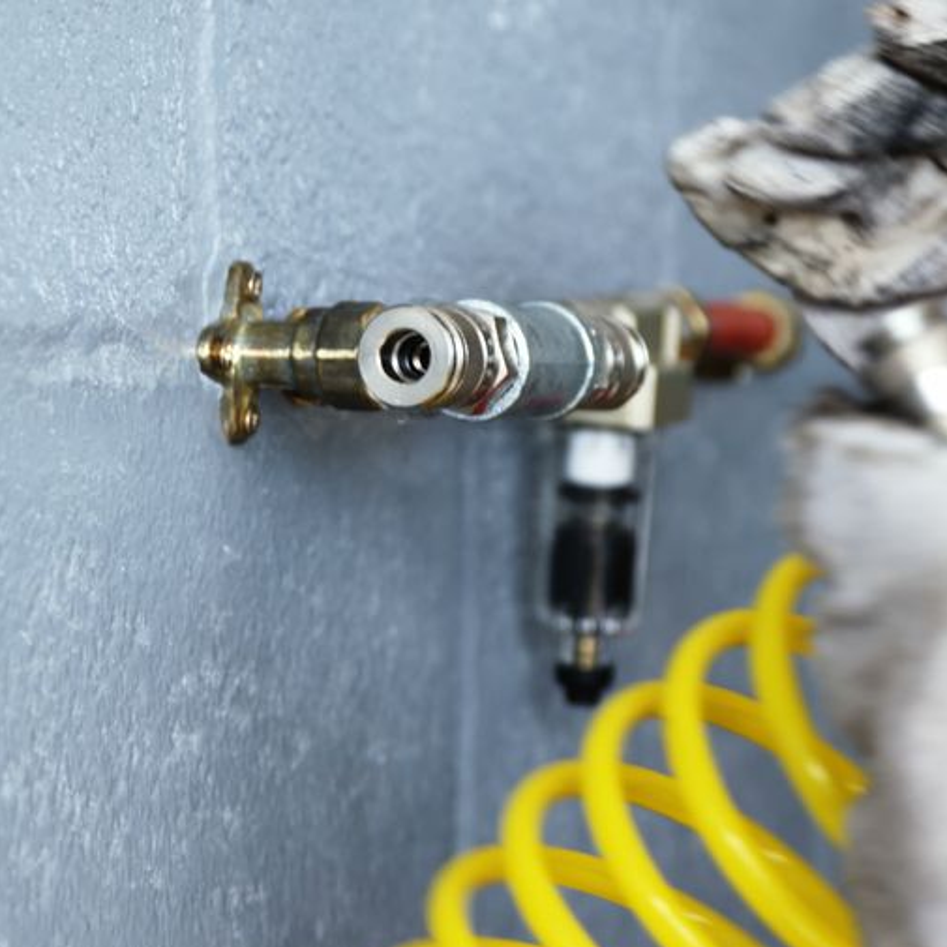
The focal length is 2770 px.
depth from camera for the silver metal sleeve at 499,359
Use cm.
The silver metal sleeve at 499,359 sits about 60.0 centimeters away.
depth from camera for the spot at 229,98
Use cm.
The spot at 229,98 sits about 64.2 centimeters away.
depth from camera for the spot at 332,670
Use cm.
The spot at 332,670 sits about 71.2 centimeters away.
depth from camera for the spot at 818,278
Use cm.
The spot at 818,278 sits about 62.4 centimeters away.
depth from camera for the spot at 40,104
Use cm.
The spot at 40,104 sits about 57.4 centimeters away.
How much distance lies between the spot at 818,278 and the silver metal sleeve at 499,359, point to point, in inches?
Around 3.1 inches, point to point.
